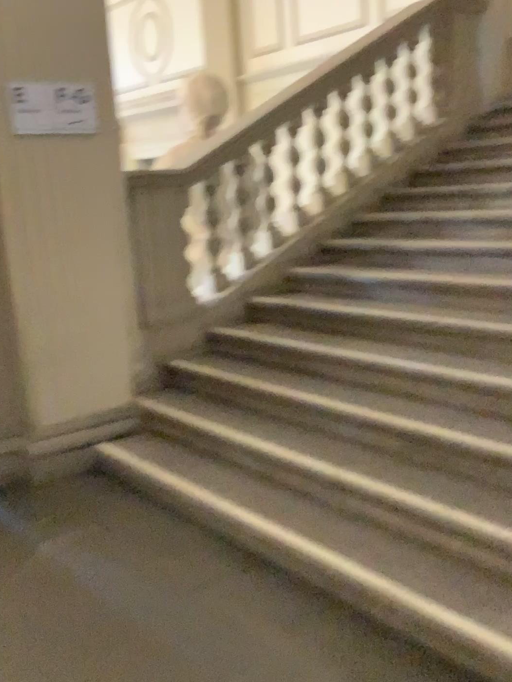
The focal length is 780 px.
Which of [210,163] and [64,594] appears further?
[210,163]

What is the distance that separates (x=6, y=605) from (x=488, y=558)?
5.49 feet

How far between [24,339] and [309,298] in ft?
5.51

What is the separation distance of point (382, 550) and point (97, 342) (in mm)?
2071

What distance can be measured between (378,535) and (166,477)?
3.69 ft

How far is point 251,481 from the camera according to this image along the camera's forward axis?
3.46 metres

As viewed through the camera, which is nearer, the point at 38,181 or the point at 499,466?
the point at 499,466

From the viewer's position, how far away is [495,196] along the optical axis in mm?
4815

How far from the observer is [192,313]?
482 centimetres

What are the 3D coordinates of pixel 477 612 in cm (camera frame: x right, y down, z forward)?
(65, 80, 228)

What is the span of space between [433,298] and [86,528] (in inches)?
80.0

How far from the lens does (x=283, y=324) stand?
4.59 meters

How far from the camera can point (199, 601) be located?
2.71 m

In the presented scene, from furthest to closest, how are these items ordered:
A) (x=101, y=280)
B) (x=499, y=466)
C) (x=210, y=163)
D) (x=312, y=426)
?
(x=210, y=163) → (x=101, y=280) → (x=312, y=426) → (x=499, y=466)

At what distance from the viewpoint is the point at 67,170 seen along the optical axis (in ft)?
13.0

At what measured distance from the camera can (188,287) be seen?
4.85 meters

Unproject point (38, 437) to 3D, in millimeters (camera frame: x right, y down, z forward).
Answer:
(-1124, 500, 4091)

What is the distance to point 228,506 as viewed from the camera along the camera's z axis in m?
3.17

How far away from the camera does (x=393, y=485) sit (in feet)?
9.62

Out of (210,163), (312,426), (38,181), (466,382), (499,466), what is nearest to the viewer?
(499,466)

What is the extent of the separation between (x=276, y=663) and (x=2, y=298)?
2.41m

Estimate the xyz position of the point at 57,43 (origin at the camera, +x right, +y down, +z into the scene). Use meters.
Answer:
(-0.97, -1.45, 3.85)

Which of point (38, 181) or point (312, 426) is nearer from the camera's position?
point (312, 426)
